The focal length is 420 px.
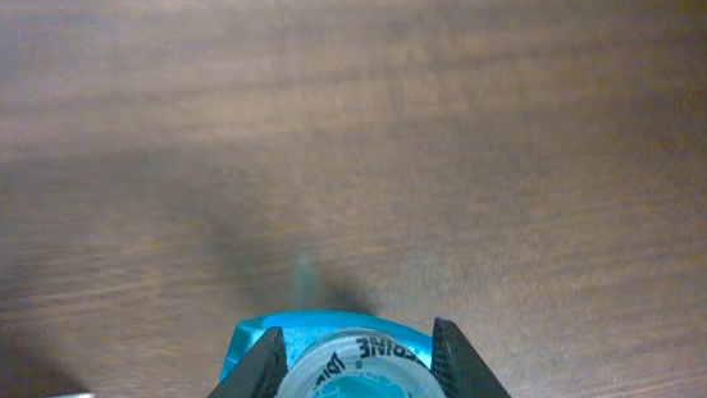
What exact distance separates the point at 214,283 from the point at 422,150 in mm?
170

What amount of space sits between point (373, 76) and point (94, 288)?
240 millimetres

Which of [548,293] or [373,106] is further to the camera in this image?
[373,106]

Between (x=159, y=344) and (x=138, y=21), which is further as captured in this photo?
(x=138, y=21)

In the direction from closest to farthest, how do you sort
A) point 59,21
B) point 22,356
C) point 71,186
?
point 22,356, point 71,186, point 59,21

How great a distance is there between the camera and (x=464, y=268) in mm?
279

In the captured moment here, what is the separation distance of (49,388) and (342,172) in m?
0.21

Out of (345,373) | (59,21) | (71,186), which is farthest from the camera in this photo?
(59,21)

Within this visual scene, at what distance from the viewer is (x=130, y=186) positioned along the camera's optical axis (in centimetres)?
26.9

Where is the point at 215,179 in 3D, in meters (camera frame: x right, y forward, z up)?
(-0.093, 0.278, 0.013)

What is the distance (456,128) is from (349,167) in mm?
89

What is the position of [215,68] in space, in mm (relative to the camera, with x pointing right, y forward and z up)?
(-102, 305, 97)

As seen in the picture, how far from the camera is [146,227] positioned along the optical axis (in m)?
0.26

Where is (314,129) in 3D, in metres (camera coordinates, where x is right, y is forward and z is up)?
(-0.028, 0.299, 0.050)

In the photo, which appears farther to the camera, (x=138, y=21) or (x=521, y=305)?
(x=138, y=21)

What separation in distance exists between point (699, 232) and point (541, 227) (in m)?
0.12

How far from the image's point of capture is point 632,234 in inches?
11.99

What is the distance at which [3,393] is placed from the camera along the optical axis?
223mm

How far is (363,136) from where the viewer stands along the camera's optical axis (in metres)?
0.30

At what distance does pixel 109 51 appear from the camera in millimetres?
298

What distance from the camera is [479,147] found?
312 millimetres

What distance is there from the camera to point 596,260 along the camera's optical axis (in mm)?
294

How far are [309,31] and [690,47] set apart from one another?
0.34 m
